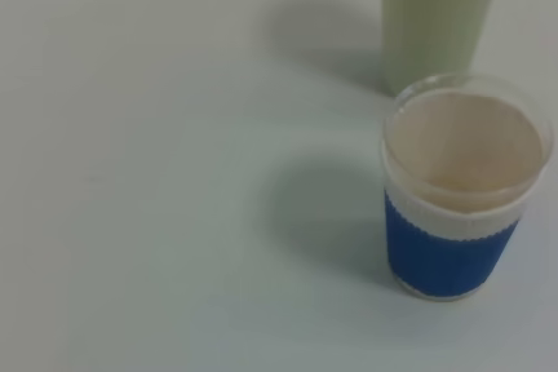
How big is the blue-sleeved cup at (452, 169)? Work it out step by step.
Real size ≈ 11.0 cm
Edge pixels: (396, 276), (500, 80)
Apparent size = √((500 - 396)² + (276 - 80)²) = 222 px
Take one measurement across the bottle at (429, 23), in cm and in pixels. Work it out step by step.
Real size ≈ 5.7 cm
Edge pixels: (382, 23), (483, 23)
Apparent size = 483 - 382 = 101 px
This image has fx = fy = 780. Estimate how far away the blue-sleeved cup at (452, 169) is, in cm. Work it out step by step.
Distance from the camera = focal length · real size / apparent size = 780 · 11.0 / 222 = 38.6 cm
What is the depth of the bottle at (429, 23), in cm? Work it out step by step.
Distance from the camera = focal length · real size / apparent size = 780 · 5.7 / 101 = 44.0 cm
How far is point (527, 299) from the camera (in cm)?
41.3
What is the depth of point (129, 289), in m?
0.419
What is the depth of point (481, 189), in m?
0.387
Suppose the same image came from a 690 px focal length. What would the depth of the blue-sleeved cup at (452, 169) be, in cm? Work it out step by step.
Distance from the camera = focal length · real size / apparent size = 690 · 11.0 / 222 = 34.2 cm
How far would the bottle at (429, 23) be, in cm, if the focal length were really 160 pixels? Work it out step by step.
Distance from the camera = focal length · real size / apparent size = 160 · 5.7 / 101 = 9.0 cm
